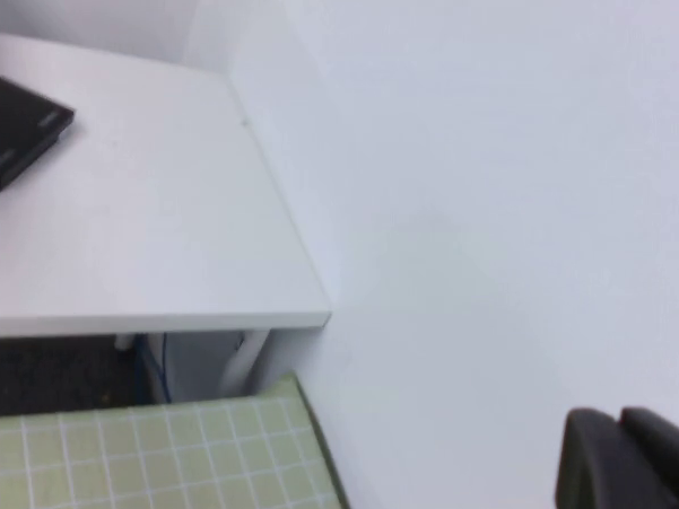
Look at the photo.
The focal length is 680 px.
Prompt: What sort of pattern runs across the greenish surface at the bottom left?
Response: A grid of pale lines

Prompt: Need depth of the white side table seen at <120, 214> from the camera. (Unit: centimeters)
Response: 94.9

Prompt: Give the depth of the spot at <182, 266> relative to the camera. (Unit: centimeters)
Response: 92.7

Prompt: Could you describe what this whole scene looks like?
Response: A white table stands against a plain white wall, with a dark object resting on it at the left edge of the view. Below it is a pale green surface marked with a grid, and some cable and a light-coloured leg show in the shadows under the tabletop. A dark, blurry shape pokes in at the bottom right corner.

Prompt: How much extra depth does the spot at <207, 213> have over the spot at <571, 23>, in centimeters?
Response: 43.1

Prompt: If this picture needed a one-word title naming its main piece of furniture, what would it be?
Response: Table

